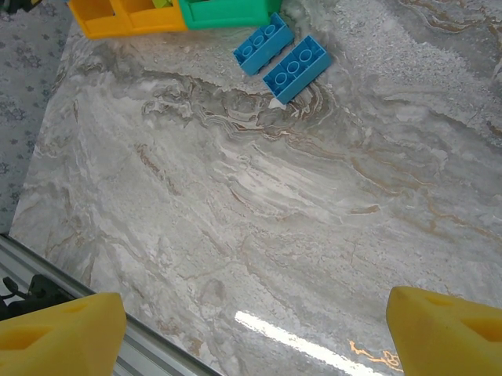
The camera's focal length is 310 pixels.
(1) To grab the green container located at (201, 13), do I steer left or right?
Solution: Left
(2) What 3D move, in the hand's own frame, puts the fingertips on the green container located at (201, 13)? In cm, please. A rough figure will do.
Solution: Left 6 centimetres, up 11 centimetres, forward 35 centimetres
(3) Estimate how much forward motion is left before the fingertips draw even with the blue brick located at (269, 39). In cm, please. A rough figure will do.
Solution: 29 centimetres
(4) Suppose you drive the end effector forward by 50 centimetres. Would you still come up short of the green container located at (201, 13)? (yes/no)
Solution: No
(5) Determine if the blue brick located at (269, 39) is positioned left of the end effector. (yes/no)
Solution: No
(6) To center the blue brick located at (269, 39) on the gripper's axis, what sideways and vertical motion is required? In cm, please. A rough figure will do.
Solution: Right 2 centimetres, up 8 centimetres
